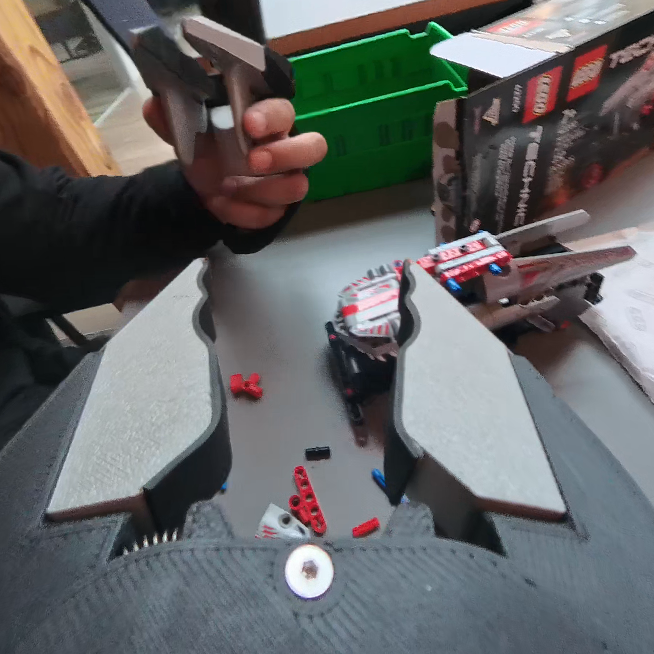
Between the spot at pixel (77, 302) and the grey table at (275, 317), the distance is 10.0 inches.
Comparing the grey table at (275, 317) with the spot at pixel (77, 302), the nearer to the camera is the grey table at (275, 317).
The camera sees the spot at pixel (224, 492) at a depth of 10.0 inches.
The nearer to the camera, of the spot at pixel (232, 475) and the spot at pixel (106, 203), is the spot at pixel (232, 475).
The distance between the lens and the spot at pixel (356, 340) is 9.3 inches.
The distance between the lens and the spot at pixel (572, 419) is 3.1 inches.
